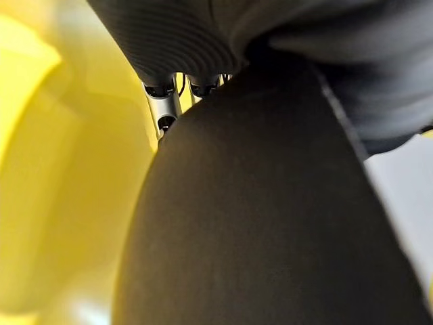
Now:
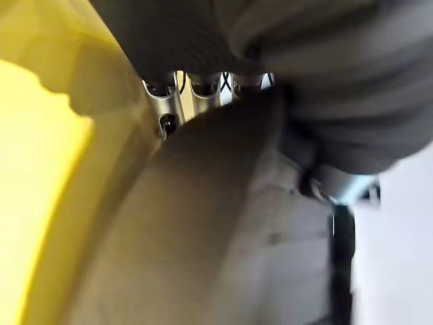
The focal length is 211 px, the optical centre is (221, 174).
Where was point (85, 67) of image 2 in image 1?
out of view
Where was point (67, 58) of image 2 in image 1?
out of view
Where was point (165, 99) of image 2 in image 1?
on the gripper
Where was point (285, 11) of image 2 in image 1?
on the gripper
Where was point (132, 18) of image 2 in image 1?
on the gripper
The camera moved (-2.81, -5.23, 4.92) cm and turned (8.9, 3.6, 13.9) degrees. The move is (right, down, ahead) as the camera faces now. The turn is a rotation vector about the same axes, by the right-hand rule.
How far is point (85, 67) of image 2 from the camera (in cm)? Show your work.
In image 1: out of view, so can't triangulate
Depth by eye ≈ 13.2 cm
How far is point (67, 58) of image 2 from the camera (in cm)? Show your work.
In image 1: out of view, so can't triangulate
Depth by eye ≈ 12.7 cm
